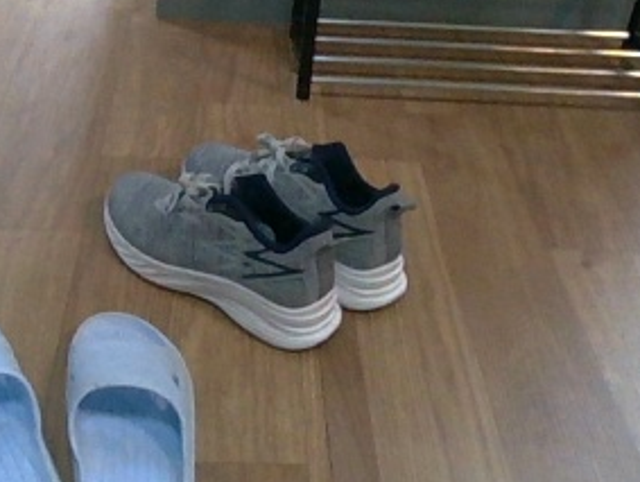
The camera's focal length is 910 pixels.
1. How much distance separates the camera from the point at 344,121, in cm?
113.0 centimeters
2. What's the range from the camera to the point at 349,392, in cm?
77.4 centimeters
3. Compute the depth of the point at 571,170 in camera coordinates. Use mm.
1071 millimeters
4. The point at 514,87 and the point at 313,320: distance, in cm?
55.9 centimeters
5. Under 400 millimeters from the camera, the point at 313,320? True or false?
False
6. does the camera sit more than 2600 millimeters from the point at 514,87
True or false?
False
